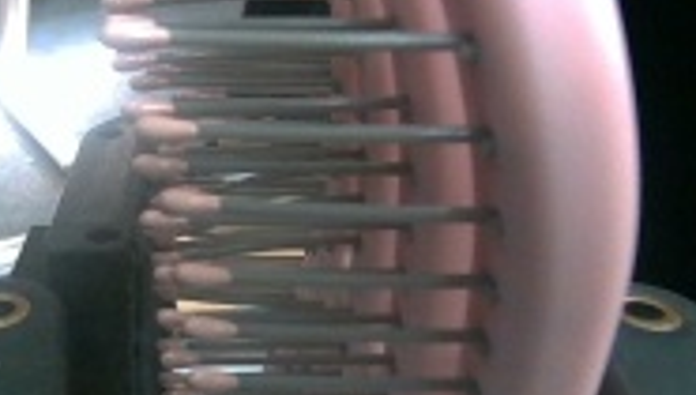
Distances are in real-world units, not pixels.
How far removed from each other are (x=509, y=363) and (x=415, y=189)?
0.051ft

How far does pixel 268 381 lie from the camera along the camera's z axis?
77 mm

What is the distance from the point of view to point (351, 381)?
7.4 cm

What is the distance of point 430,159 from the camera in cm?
6.7

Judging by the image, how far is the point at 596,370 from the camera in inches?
2.75

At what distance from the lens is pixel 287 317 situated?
0.250ft

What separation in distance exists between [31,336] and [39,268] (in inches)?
0.53

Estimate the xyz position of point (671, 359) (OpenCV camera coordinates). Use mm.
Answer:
(26, 13, 75)

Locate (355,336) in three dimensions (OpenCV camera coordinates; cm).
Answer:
(0.0, 1.2, 7.3)

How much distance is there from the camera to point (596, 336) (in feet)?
0.22

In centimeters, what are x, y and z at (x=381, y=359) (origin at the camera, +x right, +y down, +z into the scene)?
(0.3, 1.4, 7.4)

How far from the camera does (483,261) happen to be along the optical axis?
67 mm

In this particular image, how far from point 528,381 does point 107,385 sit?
0.04m

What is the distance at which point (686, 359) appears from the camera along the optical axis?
75 mm

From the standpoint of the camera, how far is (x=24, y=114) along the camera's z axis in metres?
1.71

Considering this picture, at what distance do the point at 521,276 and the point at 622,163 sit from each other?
0.036 ft
